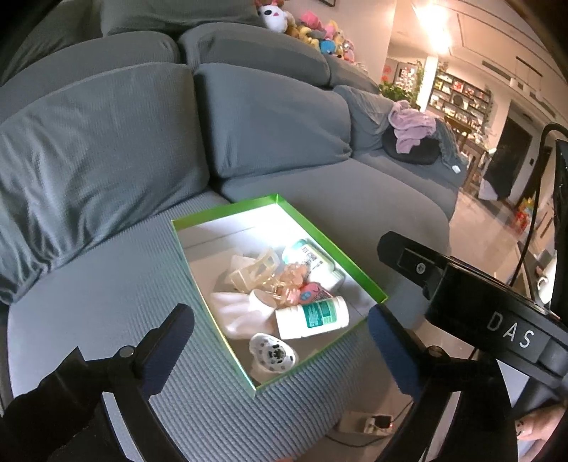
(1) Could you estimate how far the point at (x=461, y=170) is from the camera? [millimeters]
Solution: 851 mm
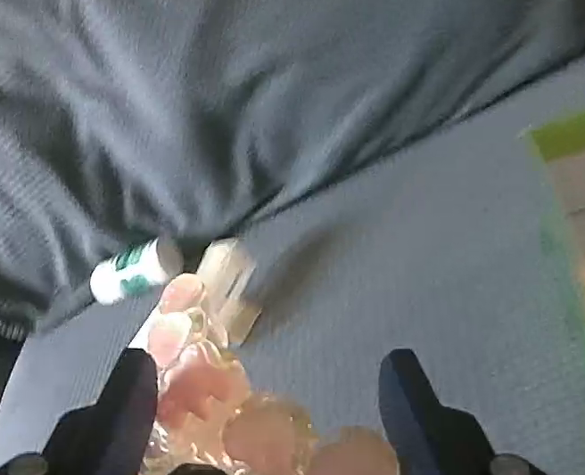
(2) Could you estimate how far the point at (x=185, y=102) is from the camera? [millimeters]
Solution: 391 mm
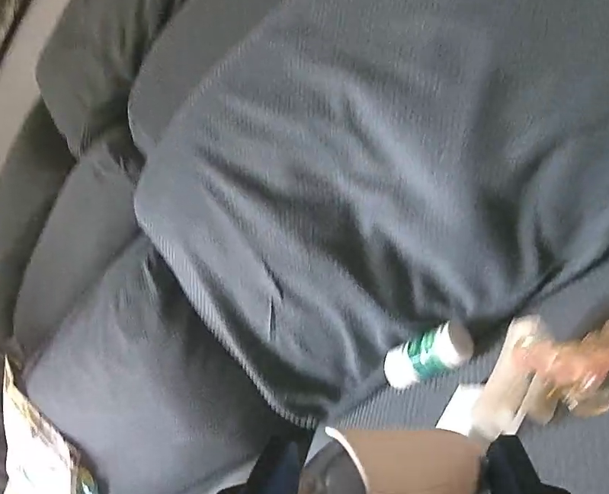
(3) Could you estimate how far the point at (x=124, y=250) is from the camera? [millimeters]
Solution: 682 mm
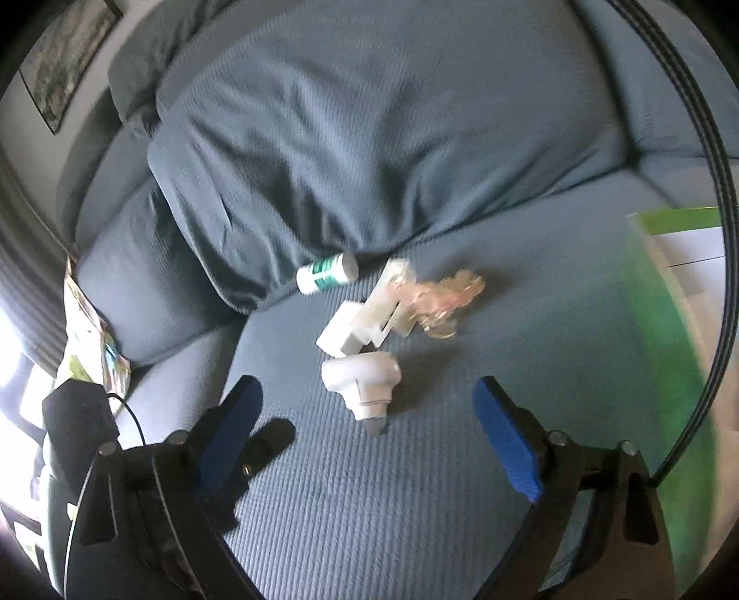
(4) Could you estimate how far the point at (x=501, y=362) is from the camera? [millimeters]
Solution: 201 mm
